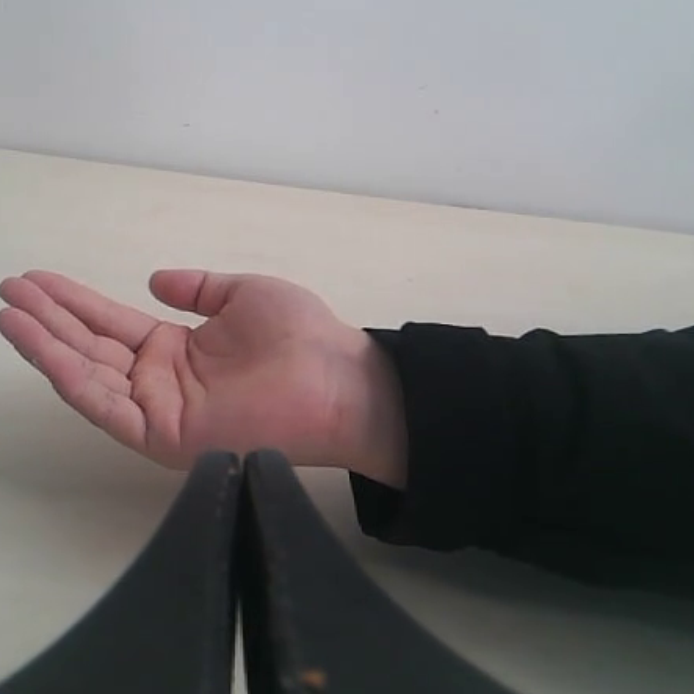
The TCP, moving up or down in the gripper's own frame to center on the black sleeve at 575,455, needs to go 6.9 cm down.
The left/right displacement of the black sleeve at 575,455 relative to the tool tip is 11.3 cm to the right.
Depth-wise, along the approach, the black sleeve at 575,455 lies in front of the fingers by 12.3 cm.
